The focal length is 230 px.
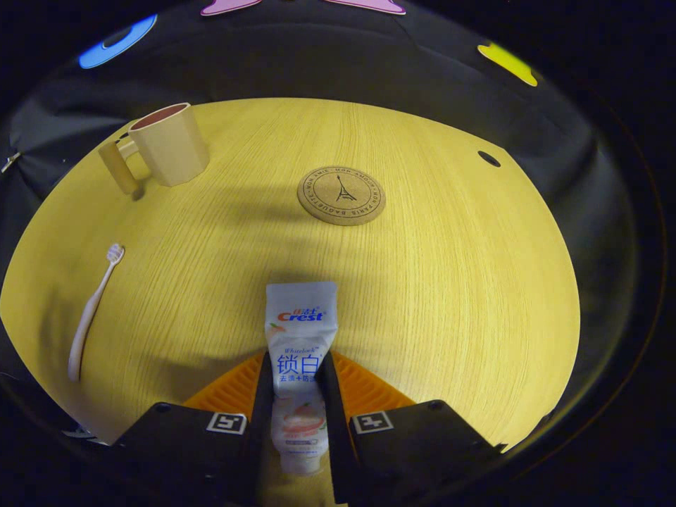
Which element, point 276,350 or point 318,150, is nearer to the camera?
point 276,350

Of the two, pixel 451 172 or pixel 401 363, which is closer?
pixel 401 363

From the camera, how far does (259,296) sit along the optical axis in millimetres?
170

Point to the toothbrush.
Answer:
(90, 313)

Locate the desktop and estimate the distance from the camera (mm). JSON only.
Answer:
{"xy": [443, 281], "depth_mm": 202}

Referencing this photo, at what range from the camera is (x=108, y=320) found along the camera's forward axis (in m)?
0.123

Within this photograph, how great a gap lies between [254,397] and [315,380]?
0.037 m

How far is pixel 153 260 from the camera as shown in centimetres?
17.0

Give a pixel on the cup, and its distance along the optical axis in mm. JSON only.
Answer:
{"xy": [168, 145], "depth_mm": 164}

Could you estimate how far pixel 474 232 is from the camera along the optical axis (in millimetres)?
242

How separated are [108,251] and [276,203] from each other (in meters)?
0.215

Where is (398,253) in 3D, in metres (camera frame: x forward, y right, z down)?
(0.212, 0.058, 0.000)

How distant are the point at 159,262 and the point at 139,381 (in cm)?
13.4

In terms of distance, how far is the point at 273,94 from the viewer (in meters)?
0.390

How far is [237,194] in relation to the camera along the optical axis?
0.229m

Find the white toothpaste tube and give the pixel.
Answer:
[300, 331]

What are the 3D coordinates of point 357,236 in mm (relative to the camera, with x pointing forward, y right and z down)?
(217, 19, -19)

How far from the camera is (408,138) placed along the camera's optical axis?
339mm

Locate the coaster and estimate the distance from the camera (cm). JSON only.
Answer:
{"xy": [341, 194], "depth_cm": 24.2}

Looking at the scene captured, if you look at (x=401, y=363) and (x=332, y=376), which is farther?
(x=401, y=363)

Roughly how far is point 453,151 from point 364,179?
0.234 metres

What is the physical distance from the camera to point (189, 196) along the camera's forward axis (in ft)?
0.718
